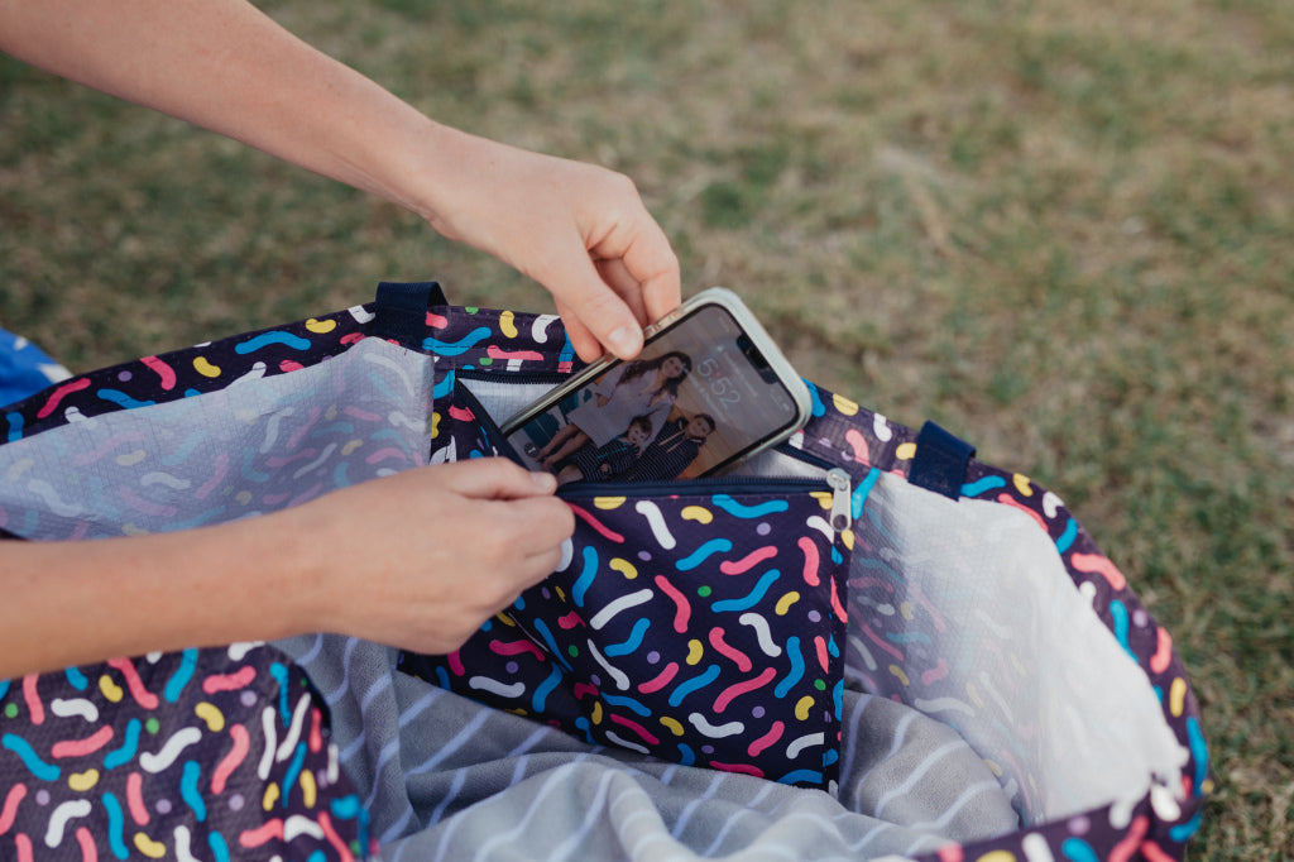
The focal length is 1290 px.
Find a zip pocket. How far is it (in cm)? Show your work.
Location: (683, 628)
Opposite edges: (402, 662), (842, 608)
Span in pixels = sqrt((842 - 402)^2 + (662 - 608)^2) = 443 px
Physical span: about 21.0 cm
Depth = focal length * physical span / span in pixels = 1290 * 21.0 / 443 = 61.2 cm
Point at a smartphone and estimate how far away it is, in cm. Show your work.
Location: (669, 401)
Opposite edges: (517, 453), (789, 363)
Span in pixels = sqrt((789 - 517)^2 + (453 - 363)^2) = 287 px
Physical span: about 13.8 cm
Depth = focal length * physical span / span in pixels = 1290 * 13.8 / 287 = 62.0 cm
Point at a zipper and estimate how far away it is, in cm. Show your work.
Location: (677, 485)
Opposite edges: (460, 392), (852, 504)
Span in pixels = sqrt((852 - 460)^2 + (504 - 392)^2) = 408 px
Physical span: about 18.4 cm
Depth = focal length * physical span / span in pixels = 1290 * 18.4 / 408 = 58.2 cm
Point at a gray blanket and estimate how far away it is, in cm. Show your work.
Location: (631, 796)
Opposite edges: (340, 750), (1014, 817)
Span in pixels = sqrt((1014 - 340)^2 + (817 - 750)^2) = 677 px
Physical span: about 32.2 cm
Depth = focal length * physical span / span in pixels = 1290 * 32.2 / 677 = 61.4 cm
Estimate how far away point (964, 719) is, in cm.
63.2
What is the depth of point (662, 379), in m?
0.621
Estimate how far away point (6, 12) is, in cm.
61.4
